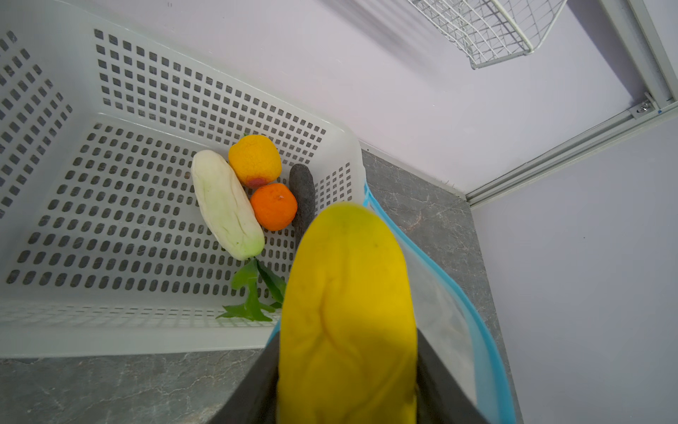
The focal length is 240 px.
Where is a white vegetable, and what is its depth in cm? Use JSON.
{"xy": [227, 211], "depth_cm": 26.7}
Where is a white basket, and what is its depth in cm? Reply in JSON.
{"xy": [116, 268], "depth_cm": 23.3}
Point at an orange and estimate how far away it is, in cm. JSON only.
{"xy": [274, 202], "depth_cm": 30.0}
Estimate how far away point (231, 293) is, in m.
0.28
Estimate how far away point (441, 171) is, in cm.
64.1
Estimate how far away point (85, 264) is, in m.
0.23
